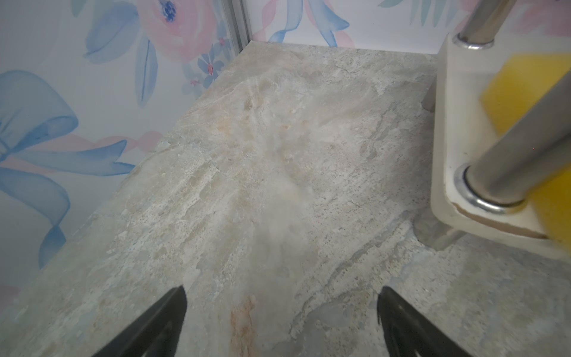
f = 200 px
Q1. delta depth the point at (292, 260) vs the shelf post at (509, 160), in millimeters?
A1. 78 mm

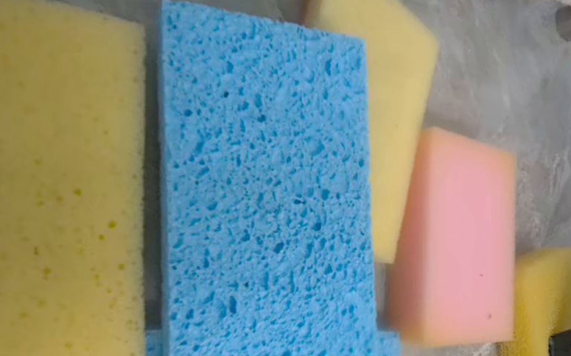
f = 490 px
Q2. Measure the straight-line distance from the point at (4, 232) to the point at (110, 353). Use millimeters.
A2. 44 mm

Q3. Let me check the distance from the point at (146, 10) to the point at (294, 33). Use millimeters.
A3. 56 mm

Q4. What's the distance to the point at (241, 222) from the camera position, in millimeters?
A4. 177 mm

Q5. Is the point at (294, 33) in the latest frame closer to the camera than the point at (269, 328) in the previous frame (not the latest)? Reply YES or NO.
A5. NO

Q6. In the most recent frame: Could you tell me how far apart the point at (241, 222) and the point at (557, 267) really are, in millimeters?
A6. 231 mm

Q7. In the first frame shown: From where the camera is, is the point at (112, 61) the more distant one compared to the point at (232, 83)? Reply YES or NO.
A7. NO

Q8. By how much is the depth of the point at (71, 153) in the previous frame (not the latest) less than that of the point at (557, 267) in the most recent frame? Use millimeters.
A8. 70 mm

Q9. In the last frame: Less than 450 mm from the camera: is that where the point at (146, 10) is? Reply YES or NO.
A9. YES

